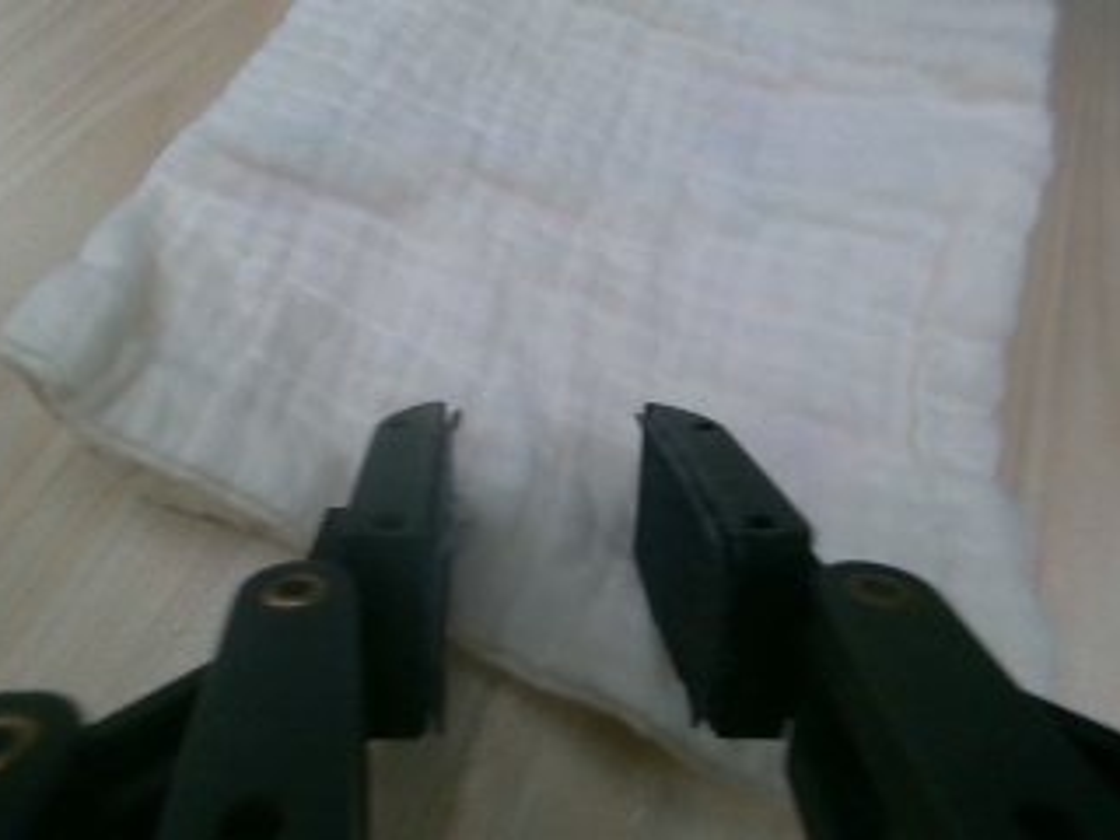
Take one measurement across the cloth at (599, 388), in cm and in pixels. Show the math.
Physical size ≈ 14.8 cm
Edge pixels: (36, 388), (1002, 388)
Size in pixels = 1002 - 36 = 966 px
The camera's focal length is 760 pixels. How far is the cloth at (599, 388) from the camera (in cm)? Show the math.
Depth = focal length × physical size / size in pixels = 760 × 14.8 / 966 = 11.6 cm
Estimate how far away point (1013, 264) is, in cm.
14.1
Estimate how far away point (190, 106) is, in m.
0.15
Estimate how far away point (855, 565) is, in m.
0.07
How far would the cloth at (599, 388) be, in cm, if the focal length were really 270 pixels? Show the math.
Depth = focal length × physical size / size in pixels = 270 × 14.8 / 966 = 4.1 cm
